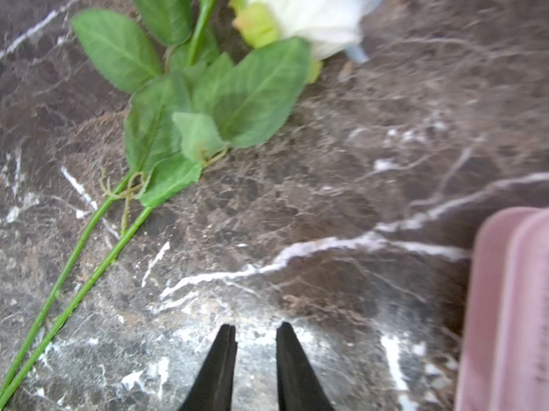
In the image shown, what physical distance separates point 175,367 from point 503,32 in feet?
0.87

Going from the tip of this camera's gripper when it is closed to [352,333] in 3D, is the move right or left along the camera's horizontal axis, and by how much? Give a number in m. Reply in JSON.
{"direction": "right", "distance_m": 0.053}

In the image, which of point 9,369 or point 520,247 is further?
point 9,369

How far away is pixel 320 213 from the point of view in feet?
0.47

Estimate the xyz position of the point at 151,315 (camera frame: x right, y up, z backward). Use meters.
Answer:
(-0.090, -0.075, -0.159)

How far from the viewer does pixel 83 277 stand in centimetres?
16.9

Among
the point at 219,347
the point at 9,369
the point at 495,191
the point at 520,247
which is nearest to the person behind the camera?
the point at 219,347

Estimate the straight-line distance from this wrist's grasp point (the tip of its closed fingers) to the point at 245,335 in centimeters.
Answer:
6.0

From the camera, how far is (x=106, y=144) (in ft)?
0.55

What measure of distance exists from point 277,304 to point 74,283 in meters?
0.17

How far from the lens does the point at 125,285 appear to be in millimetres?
163

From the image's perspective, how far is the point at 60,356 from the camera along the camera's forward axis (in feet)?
0.56

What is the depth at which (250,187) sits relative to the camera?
149 millimetres

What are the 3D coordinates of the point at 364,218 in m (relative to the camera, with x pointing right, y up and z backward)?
(0.051, -0.007, -0.138)

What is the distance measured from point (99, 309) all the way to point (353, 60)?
24.1 centimetres

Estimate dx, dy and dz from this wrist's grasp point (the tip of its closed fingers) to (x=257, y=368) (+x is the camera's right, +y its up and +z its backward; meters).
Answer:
(-0.002, -0.045, -0.051)

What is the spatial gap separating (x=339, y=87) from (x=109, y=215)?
0.18 metres

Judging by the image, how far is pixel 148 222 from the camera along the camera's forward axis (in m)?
0.16

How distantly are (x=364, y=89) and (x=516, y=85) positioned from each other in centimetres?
7.0

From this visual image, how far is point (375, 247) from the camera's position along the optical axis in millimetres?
137

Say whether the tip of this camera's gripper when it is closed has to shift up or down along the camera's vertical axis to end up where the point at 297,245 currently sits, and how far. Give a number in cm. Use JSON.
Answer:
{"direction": "up", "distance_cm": 2.8}

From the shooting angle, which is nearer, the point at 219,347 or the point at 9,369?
the point at 219,347

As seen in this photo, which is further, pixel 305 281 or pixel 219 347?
pixel 305 281

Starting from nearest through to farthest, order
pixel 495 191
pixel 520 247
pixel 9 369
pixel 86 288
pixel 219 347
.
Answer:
pixel 219 347 → pixel 520 247 → pixel 495 191 → pixel 86 288 → pixel 9 369

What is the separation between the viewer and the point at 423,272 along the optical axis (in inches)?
5.24

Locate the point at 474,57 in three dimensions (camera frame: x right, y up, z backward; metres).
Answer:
(0.103, 0.073, -0.132)

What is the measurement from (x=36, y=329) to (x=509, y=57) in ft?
1.17
